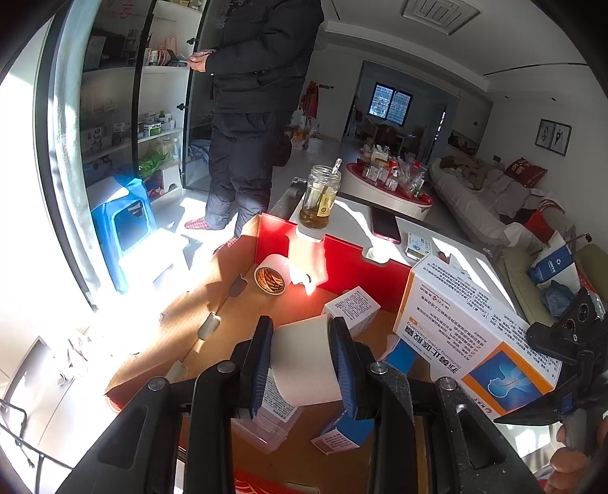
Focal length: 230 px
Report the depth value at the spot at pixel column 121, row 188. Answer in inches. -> ~26.7 inches
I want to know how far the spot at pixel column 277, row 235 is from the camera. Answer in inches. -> ~12.2 inches
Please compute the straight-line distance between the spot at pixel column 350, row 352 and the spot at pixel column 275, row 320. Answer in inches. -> ~8.4 inches
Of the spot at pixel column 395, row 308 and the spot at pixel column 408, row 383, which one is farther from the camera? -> The spot at pixel column 395, row 308
